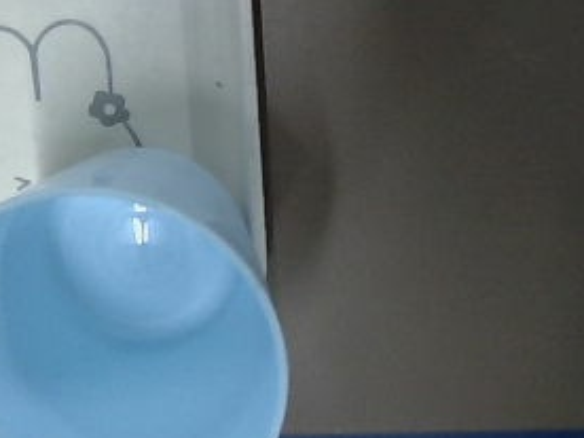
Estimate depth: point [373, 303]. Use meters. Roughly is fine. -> Point [373, 303] sits about 0.25 m away.
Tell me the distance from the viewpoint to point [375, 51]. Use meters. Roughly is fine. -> Depth: 0.23 m.
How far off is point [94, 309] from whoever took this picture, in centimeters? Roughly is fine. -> 25 cm, roughly.
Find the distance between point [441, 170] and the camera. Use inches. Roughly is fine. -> Somewhere near 9 in.
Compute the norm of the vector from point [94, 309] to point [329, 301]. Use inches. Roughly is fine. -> About 2 in, straight-line.
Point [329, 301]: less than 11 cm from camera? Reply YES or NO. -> NO
